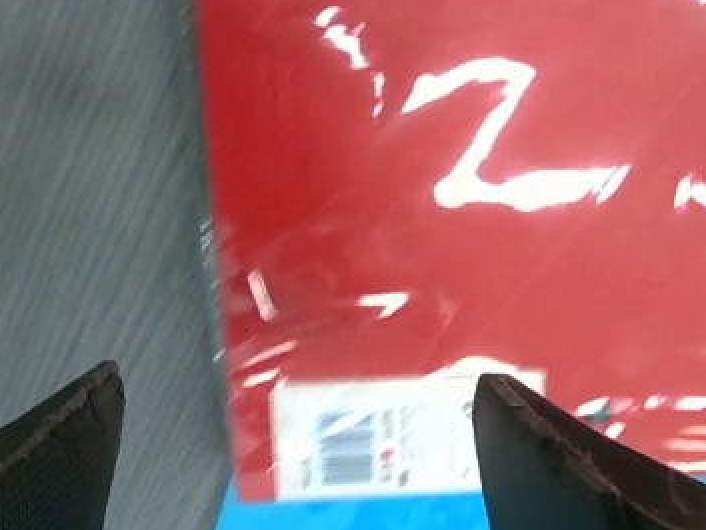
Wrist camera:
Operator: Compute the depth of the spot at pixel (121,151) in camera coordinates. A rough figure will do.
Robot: 21 cm.
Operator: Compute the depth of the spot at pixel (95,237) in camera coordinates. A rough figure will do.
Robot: 22 cm.
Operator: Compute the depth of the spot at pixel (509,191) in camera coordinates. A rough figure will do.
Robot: 20 cm.
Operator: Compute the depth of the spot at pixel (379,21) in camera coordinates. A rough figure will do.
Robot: 18 cm.
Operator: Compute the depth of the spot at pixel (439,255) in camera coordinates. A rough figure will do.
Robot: 21 cm.
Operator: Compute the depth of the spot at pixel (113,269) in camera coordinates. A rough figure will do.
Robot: 22 cm.
